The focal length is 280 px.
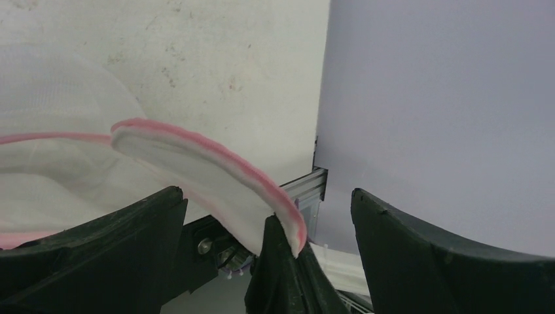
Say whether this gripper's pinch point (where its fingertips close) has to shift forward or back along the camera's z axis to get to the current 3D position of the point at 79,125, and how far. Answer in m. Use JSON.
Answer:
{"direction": "forward", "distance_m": 0.164}

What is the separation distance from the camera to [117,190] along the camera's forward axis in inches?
14.33

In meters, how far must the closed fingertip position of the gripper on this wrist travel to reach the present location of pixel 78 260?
0.09

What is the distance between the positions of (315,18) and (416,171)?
1.235 feet

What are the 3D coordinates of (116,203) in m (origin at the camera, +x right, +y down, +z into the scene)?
(-0.209, 0.056, 0.368)

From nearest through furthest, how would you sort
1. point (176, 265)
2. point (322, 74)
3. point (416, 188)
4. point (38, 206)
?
point (38, 206)
point (176, 265)
point (416, 188)
point (322, 74)

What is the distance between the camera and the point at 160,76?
1.203ft

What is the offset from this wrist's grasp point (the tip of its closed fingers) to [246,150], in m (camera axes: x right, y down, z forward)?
(-0.049, -0.035, 0.370)

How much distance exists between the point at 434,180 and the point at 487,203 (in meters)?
0.10

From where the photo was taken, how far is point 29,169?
293 mm

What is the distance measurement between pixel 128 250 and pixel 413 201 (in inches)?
24.68

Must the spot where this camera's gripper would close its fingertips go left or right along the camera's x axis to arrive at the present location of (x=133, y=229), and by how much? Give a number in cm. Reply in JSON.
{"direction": "left", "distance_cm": 4.4}

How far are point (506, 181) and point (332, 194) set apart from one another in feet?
1.20

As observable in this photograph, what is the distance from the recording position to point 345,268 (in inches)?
17.52

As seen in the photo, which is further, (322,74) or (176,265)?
(322,74)

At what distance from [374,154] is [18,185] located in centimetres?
61.0

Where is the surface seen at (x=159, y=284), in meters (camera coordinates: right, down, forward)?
(-0.049, 0.052, 0.117)

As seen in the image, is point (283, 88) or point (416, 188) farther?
point (416, 188)

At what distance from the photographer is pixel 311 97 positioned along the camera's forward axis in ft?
2.05

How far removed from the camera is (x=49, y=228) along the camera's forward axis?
319mm

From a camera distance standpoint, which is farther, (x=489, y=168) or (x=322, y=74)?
(x=322, y=74)

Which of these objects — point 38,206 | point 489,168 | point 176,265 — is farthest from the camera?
point 489,168

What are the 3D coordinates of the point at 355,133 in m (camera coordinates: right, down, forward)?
(0.187, -0.065, 0.668)

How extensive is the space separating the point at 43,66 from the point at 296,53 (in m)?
0.40

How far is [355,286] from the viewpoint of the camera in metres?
0.44

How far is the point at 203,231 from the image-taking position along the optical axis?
486 millimetres

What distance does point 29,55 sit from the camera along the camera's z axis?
0.27 metres
